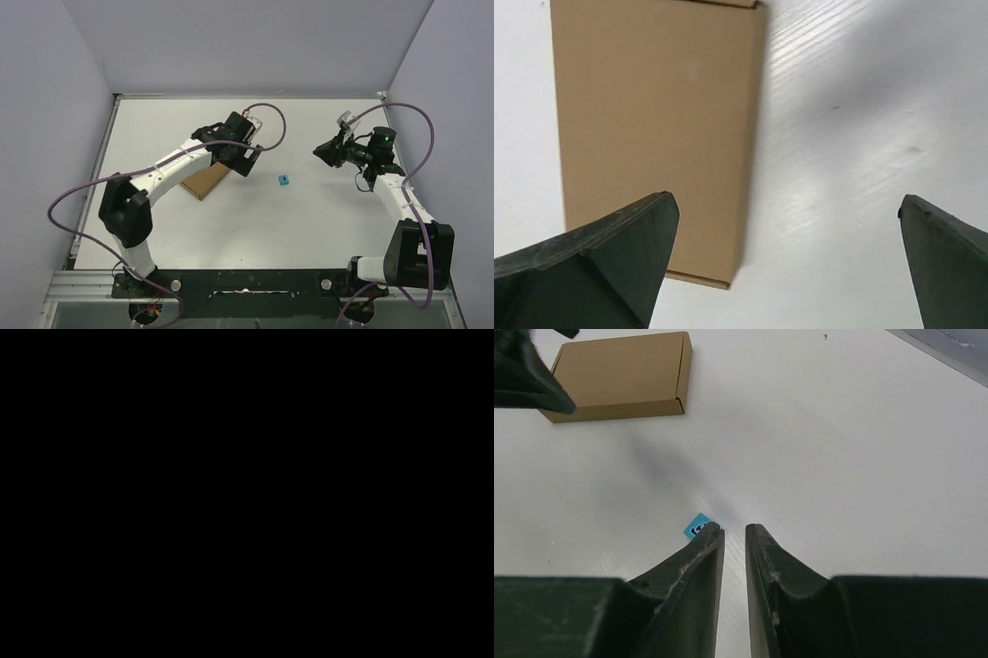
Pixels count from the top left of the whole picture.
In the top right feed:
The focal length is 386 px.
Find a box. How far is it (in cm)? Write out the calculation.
Pixel: (651, 114)
Edge pixels: (557, 122), (753, 142)
Size in pixels = √((753 - 557)² + (142 - 122)²) = 197 px
Real size ≈ 13.7 cm
Depth = focal length · real size / size in pixels = 386 · 13.7 / 197 = 26.8 cm
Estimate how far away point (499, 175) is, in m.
0.327
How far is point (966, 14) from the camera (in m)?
0.229
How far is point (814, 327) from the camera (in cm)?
32.5
